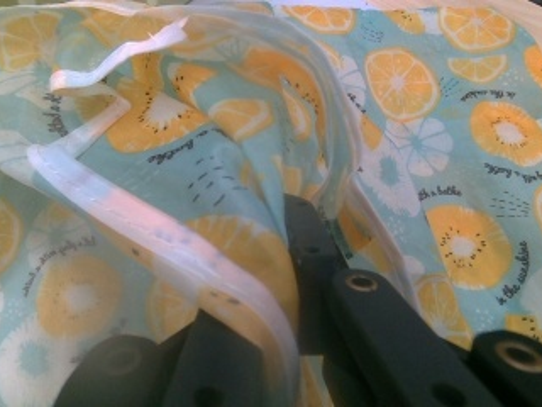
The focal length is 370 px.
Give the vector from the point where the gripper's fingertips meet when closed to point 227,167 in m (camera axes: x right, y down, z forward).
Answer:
(-0.014, -0.018, 0.003)

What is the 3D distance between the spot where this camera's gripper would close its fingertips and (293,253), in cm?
2.6

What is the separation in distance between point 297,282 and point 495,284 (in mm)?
149

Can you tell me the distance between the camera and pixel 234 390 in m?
0.052

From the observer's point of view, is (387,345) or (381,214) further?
(381,214)

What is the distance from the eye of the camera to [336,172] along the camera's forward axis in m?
0.174

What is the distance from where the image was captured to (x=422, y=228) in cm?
19.6

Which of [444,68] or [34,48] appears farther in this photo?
[444,68]

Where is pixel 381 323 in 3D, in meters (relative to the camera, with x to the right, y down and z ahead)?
(0.018, 0.020, 0.063)

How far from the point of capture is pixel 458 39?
258mm

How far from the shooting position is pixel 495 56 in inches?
10.02

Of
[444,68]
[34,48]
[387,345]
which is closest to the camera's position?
[387,345]

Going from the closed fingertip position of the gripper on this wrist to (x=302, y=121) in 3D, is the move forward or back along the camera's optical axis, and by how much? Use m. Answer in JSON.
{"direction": "forward", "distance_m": 0.053}

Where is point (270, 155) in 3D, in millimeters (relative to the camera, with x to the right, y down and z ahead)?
(-1, -17, 133)

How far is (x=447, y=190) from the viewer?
211 millimetres

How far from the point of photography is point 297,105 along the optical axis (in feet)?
0.547

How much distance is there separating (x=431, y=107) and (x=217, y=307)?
21.6 cm

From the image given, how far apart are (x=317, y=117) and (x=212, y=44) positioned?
2.25 inches

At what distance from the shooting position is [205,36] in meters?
0.161

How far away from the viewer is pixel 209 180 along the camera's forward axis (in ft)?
0.358

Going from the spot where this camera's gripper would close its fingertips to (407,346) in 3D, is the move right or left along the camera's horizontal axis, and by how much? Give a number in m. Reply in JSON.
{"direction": "right", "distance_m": 0.021}

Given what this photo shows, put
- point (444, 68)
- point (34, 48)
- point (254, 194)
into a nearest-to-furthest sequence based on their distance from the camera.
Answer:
point (254, 194) → point (34, 48) → point (444, 68)

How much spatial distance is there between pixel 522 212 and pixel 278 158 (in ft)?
0.480

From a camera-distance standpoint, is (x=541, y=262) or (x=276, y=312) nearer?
(x=276, y=312)

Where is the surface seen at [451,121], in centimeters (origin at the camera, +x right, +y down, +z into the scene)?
(11.1, -5.1, 23.5)

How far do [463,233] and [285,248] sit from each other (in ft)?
0.479

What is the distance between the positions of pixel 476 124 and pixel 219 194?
19.9cm
